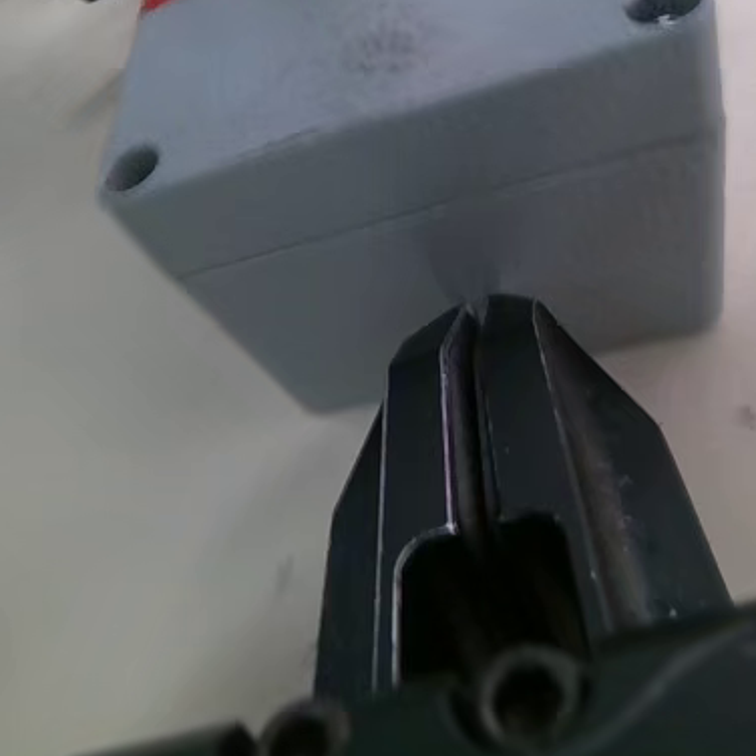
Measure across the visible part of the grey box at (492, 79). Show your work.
Real size: about 6.5 cm
Edge pixels: (106, 161), (714, 32)
Size in pixels = sqrt((714 - 106)^2 + (161 - 32)^2) = 622 px
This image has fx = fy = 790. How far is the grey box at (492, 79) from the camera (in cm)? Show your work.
Distance from the camera = focal length * real size / size in pixels = 790 * 6.5 / 622 = 8.3 cm
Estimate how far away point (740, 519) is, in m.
0.100
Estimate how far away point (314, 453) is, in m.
0.121
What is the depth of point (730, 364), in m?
0.112
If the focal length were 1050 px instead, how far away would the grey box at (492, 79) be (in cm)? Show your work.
Distance from the camera = focal length * real size / size in pixels = 1050 * 6.5 / 622 = 11.0 cm
